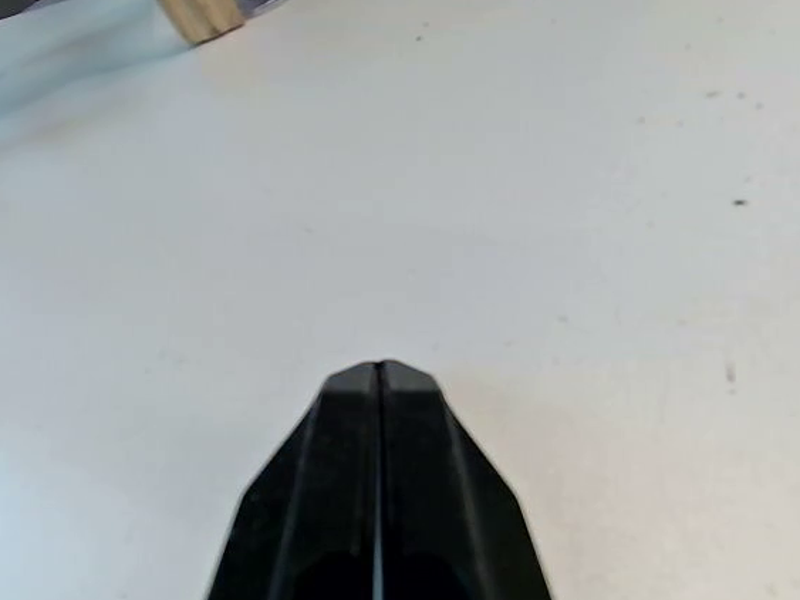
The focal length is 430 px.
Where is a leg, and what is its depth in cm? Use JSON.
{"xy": [201, 17], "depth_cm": 26.1}
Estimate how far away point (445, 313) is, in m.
0.114
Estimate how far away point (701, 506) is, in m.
0.078
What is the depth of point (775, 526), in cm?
7.3
